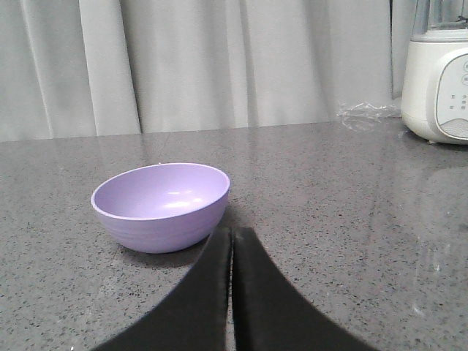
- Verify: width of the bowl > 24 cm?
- no
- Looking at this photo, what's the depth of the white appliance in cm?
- 54.8 cm
